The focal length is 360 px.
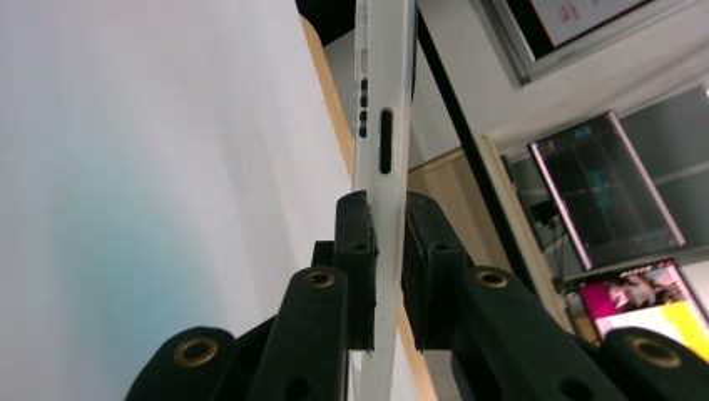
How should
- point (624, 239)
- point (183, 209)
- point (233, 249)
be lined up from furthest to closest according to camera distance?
point (624, 239) > point (233, 249) > point (183, 209)

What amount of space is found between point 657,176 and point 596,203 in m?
0.36

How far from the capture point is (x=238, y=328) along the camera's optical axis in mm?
216

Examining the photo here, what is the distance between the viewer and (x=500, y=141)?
1.47m

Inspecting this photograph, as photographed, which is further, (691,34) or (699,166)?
(699,166)

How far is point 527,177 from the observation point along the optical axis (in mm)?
1908

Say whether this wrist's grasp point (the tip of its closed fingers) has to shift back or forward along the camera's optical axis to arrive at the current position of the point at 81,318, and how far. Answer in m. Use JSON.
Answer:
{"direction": "forward", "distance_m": 0.037}

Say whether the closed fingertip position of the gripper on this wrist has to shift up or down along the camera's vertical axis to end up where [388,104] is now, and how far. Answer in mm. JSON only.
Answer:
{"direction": "up", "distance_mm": 26}

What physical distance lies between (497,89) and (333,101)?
96.6 centimetres

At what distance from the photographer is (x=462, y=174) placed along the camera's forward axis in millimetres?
1375

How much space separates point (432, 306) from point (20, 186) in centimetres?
17.4

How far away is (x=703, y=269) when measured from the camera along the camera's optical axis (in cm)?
152.3

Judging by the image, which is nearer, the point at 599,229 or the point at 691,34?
the point at 691,34

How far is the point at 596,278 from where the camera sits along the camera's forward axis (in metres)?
1.48

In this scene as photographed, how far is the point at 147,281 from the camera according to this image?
180 millimetres

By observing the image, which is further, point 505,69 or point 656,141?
point 656,141

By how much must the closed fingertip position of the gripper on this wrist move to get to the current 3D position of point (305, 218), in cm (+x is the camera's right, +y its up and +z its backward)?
(-5.2, -1.0, -21.1)

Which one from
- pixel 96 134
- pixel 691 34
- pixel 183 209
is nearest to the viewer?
pixel 96 134

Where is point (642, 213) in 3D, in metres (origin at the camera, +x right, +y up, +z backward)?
(1.151, -0.052, -1.433)

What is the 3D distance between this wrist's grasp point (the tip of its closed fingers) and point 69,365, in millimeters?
136

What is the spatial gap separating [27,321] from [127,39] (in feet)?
0.57

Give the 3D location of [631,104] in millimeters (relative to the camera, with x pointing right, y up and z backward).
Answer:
(1185, 408, -1538)

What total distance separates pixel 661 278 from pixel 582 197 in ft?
1.31

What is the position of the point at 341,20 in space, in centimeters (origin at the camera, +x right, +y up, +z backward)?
(-4.4, 67.7, -136.6)

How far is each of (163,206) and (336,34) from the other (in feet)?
4.40

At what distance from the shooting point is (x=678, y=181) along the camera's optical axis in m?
1.56

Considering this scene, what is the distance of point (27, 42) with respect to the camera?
0.574 ft
